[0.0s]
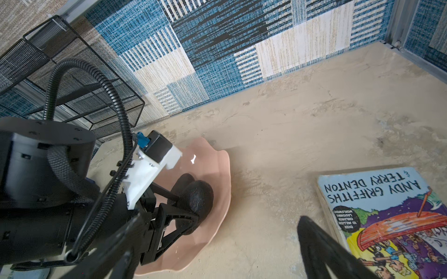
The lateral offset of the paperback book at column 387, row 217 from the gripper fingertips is 21 cm right.
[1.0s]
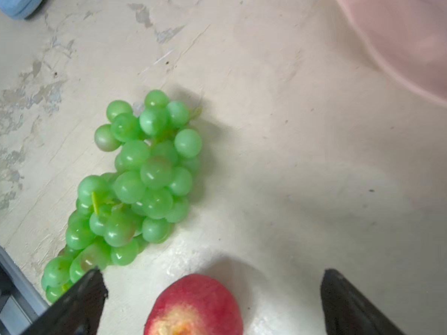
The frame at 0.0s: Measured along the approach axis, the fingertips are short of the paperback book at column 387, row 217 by 7 cm.
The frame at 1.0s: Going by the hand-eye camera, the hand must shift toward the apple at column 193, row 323 down.
